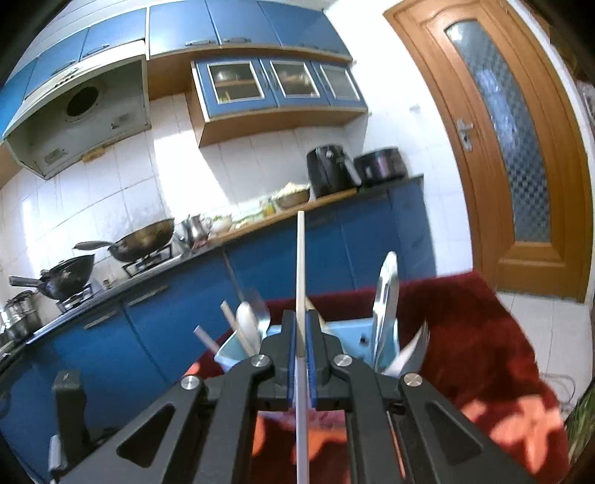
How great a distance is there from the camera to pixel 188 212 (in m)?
1.073

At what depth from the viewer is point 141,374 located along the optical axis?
55.3 cm

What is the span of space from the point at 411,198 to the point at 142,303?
4.553 ft

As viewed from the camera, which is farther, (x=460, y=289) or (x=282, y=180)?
(x=282, y=180)

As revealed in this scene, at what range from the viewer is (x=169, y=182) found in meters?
1.009

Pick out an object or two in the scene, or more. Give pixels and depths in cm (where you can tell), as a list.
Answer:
- air fryer (329, 169): 111.3 cm
- box (345, 331): 21.7 cm
- wooden door (521, 148)
- white chopstick (301, 268): 15.5 cm

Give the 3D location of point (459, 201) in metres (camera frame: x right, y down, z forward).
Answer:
(0.952, -0.339, 1.077)

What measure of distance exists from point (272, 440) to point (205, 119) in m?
1.087

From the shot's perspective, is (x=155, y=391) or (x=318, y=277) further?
(x=318, y=277)

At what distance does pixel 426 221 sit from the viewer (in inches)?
50.75

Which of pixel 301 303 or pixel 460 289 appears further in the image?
pixel 460 289

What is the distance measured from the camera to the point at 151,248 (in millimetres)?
735

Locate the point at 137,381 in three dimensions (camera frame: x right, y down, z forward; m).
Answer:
(-0.545, 0.416, 0.541)

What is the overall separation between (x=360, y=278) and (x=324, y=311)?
56.7cm

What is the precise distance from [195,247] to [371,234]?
0.827 metres

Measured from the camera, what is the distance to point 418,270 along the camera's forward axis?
125.6 cm

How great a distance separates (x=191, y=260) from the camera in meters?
0.635

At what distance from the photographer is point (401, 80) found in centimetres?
98.4
